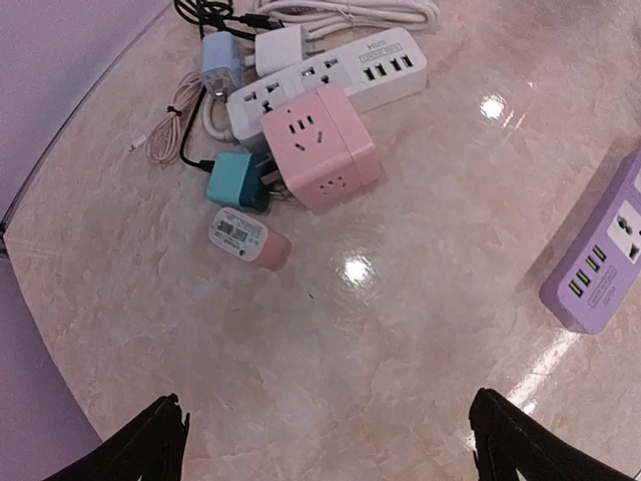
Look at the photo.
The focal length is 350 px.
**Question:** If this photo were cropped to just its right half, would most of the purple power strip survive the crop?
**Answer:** Yes.

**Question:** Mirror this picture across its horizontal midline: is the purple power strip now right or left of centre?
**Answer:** Right.

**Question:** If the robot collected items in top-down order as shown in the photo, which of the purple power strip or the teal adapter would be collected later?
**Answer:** The purple power strip.

